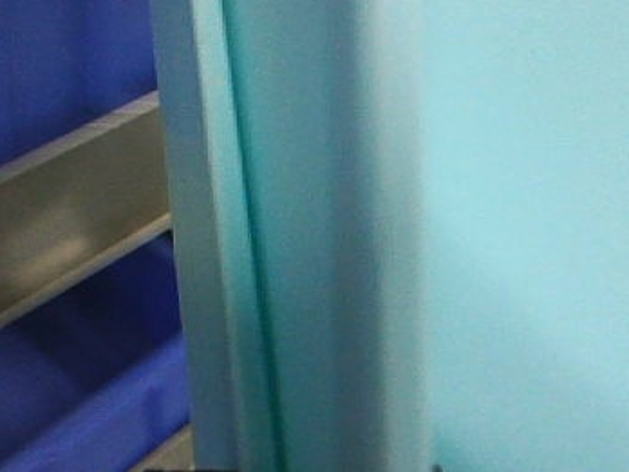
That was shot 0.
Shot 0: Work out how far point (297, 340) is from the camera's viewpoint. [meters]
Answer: 0.083 m
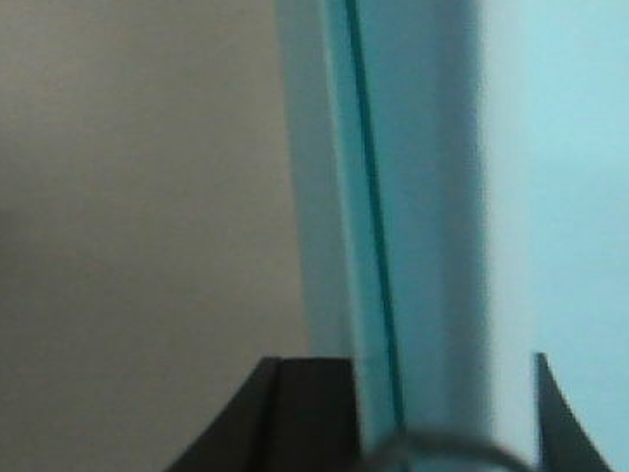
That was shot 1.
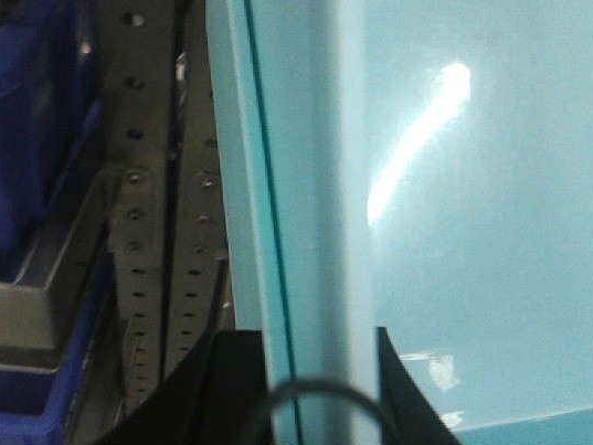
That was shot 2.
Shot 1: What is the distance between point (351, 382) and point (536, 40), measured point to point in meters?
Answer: 0.108 m
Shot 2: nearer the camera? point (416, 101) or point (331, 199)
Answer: point (331, 199)
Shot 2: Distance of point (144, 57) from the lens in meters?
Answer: 0.361 m
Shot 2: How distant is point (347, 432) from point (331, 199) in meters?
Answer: 0.033 m
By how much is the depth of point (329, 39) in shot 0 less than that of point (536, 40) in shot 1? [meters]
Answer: 0.104 m
